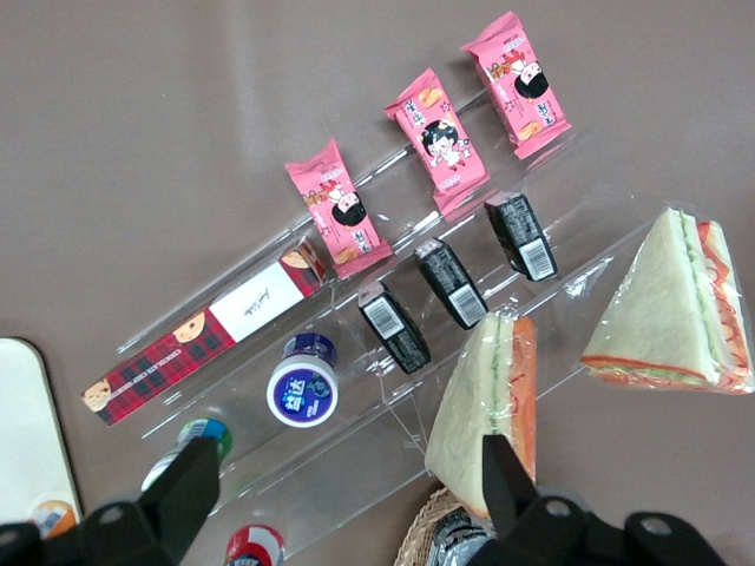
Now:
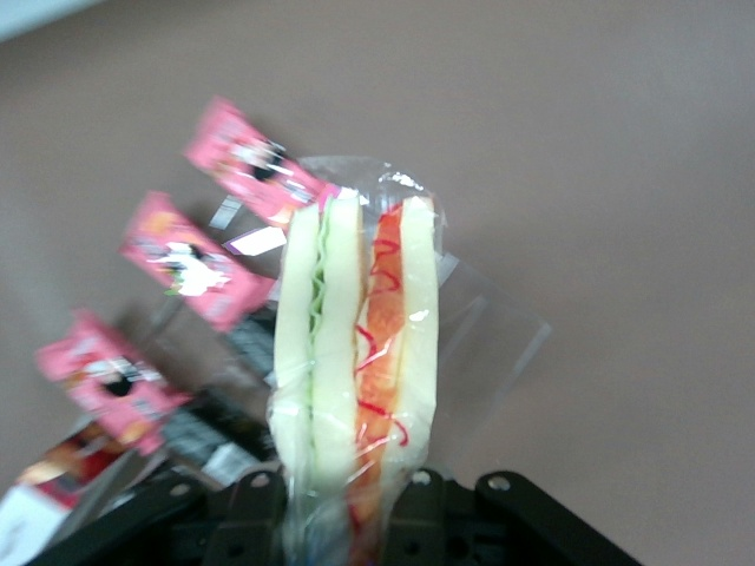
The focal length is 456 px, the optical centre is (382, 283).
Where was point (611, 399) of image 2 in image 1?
hidden
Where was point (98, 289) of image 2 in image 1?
[323, 130]
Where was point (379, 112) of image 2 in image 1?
[602, 71]
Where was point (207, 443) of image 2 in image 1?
[455, 278]
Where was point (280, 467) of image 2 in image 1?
on the gripper
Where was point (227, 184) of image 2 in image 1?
[493, 86]
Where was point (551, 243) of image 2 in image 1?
hidden
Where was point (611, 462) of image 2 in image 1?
[650, 401]
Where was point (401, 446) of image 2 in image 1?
moved
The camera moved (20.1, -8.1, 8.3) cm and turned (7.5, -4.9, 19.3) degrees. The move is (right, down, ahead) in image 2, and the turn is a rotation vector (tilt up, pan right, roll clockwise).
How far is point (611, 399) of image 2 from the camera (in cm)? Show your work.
In image 1: hidden, so can't triangulate
Depth by eye ≈ 42.7 cm
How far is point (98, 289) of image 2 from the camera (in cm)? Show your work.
In image 1: (323, 130)
Lens distortion: small
Without the rotation = (323, 130) rotated by (-7.5, 4.9, -19.3) degrees = (327, 214)
Disparity in x = 327 - 98 = 229 px
Pixels from centre = 327 - 382 = -55 px
Depth = (focal length × move right - pixels from centre × move ahead) / disparity = (456 × 20.1 - (-55) × 8.3) / 229 = (9165.6 - (-456.5)) / 229 = 9622.1 / 229 = 42.0 cm
